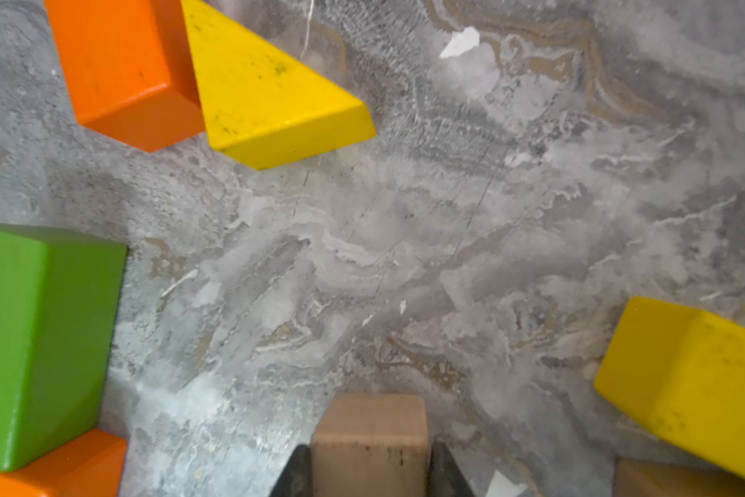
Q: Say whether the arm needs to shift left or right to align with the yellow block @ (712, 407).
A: right
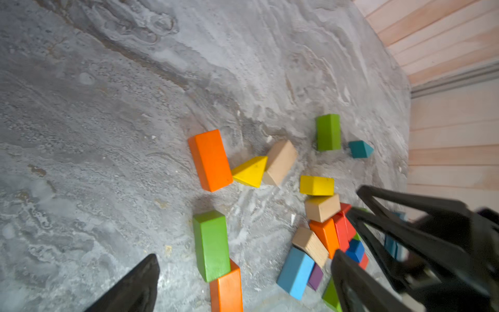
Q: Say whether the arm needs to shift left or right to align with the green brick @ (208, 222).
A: left
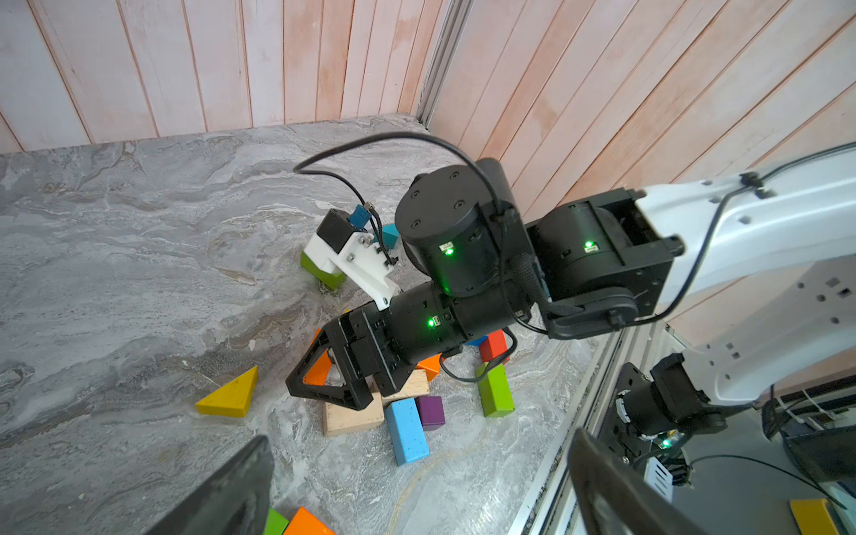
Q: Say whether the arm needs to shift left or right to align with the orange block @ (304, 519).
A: left
